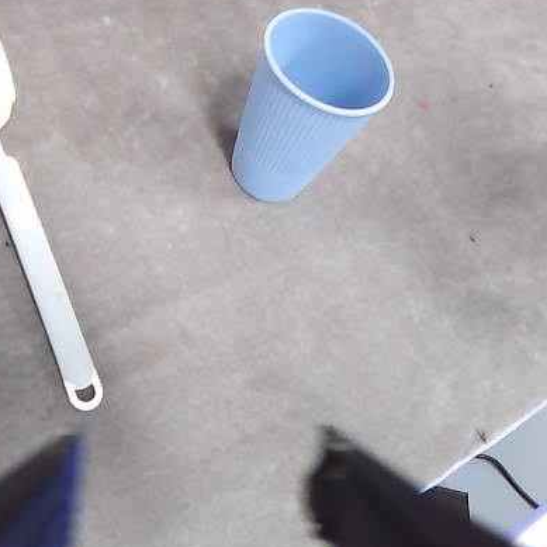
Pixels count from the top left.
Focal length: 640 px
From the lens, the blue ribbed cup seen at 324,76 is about 43 cm away.
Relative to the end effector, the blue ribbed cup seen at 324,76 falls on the right.
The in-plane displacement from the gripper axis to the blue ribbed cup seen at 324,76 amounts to 8 cm to the right and 7 cm up.
